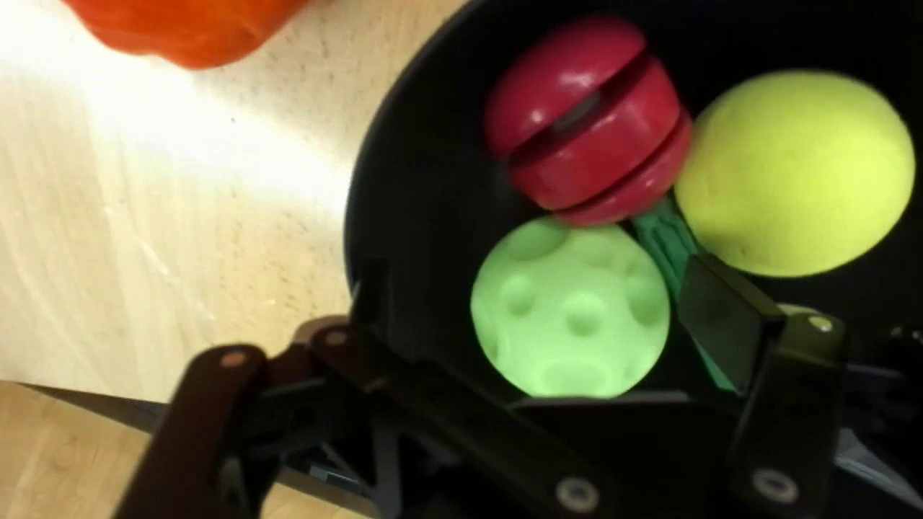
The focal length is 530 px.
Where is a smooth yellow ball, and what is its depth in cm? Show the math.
Position in the image: (796, 181)
Edges: (766, 275), (830, 73)
Size in pixels = √((830 − 766)² + (275 − 73)²) = 212 px
Real size ≈ 5.5 cm
Depth = focal length × real size / size in pixels = 530 × 5.5 / 212 = 13.8 cm
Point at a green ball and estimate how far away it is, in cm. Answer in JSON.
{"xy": [568, 294], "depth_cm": 15.1}
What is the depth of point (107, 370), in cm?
26.2
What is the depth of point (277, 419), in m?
0.098
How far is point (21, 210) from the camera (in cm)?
21.7
